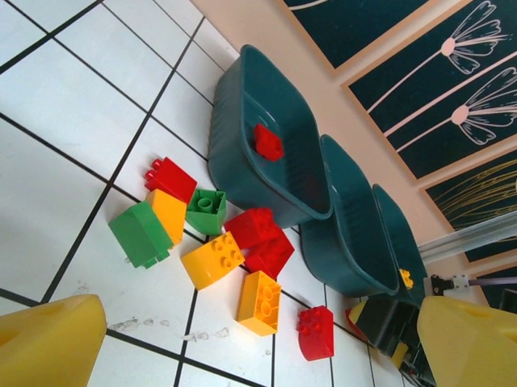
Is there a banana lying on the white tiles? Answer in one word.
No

What would you say the width of the red brick at pixel x=266, y=142 is? Round it.
about 0.05m

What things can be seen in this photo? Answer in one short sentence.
There are red, green and yellow-orange toy blocks, teal bins, a white tiled surface, yellow gripper fingers and dark panels with plant drawings.

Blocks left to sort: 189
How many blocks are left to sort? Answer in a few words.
189 blocks

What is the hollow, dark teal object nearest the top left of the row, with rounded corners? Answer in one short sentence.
It is a plastic bin.

